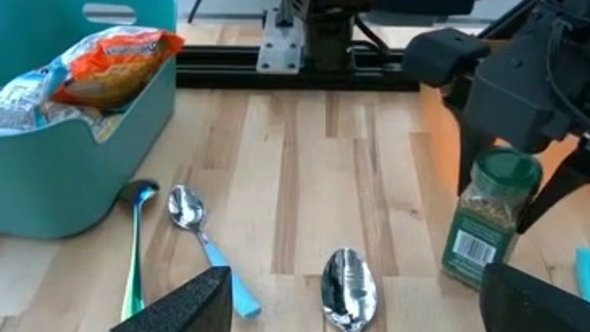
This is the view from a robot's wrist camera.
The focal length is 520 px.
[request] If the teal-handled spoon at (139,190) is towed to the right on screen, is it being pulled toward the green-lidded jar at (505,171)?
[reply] Yes
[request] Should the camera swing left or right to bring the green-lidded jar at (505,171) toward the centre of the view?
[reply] Right
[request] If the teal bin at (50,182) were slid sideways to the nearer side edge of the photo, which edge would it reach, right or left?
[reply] Left
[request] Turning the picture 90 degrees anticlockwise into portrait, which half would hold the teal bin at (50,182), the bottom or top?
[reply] Bottom
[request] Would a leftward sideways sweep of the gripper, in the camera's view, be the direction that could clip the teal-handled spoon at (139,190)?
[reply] Yes
